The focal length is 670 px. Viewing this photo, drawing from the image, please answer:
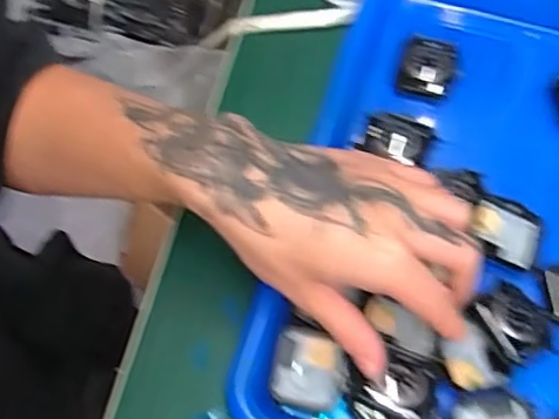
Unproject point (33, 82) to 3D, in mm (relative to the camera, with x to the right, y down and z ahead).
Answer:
(-141, -73, 379)

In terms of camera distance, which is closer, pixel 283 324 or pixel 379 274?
pixel 379 274

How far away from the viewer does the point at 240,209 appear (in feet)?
1.00

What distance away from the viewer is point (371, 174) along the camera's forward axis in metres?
0.33

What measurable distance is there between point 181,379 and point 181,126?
0.14 meters

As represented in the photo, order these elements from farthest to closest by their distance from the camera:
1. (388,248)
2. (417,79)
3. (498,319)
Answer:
(417,79) → (498,319) → (388,248)

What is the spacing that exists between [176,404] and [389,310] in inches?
5.05

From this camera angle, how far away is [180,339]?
372 mm

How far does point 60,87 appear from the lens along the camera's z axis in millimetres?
375

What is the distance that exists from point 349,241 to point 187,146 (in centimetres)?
9.0

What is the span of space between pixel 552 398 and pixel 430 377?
0.228 ft

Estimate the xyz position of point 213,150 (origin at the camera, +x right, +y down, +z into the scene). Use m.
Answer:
(-0.032, -0.028, 0.316)

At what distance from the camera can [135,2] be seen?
1.12m

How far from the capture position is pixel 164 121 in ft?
1.10

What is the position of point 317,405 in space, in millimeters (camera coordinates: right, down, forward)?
(21, 106, 359)

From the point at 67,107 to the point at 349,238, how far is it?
173 mm

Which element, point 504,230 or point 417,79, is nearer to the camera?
point 504,230

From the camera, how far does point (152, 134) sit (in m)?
0.33

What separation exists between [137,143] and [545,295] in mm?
242

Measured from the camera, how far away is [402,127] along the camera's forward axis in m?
0.42

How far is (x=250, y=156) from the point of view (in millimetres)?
314

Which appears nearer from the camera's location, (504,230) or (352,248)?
(352,248)

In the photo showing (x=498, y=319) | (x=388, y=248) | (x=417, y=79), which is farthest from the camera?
(x=417, y=79)
